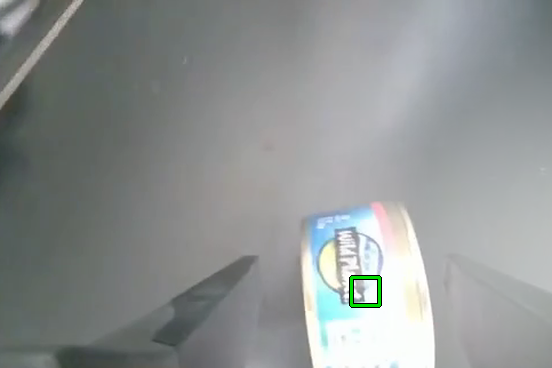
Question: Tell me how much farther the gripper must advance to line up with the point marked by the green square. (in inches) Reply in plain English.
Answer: It's 0.4 in.

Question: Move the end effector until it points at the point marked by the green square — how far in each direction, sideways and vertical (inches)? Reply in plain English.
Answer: Shift it 0.2 in right and 0.5 in down.

